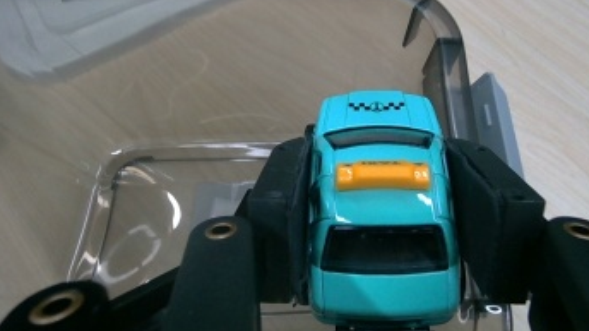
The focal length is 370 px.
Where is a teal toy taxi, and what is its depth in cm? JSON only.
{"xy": [384, 254], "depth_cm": 7.9}
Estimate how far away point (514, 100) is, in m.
0.283
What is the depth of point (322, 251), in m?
0.080
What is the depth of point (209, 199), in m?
0.250
